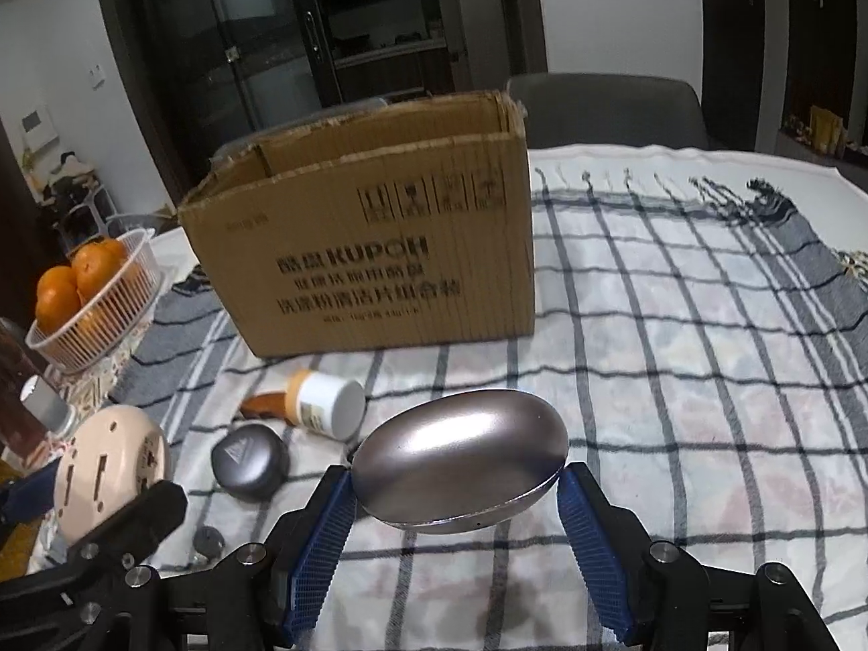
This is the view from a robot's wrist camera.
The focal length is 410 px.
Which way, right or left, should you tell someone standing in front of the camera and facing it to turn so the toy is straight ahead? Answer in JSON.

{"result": "right"}

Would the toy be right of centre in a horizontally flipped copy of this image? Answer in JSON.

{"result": "yes"}

